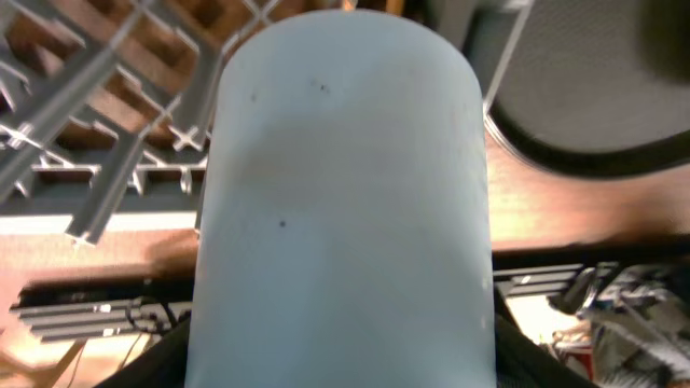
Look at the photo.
### whats closer to the camera the point at 286,302 or the point at 569,192
the point at 286,302

### Compared with the point at 505,94, is the point at 228,121 farther from the camera?
nope

### For this image, is the point at 69,336 less than 76 cm away from the camera?
yep

### What depth does the camera see the point at 567,257 at? Round it.
approx. 40 cm

### The point at 431,150 is how far from the camera? Round it.
approx. 6 cm

